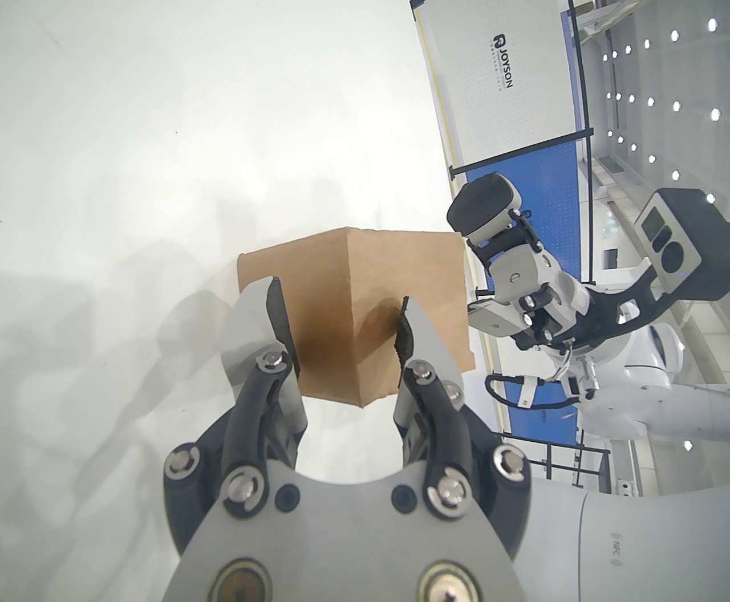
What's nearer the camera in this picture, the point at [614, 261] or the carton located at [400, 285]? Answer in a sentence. Of the point at [614, 261] and the carton located at [400, 285], nearest the camera position is the carton located at [400, 285].
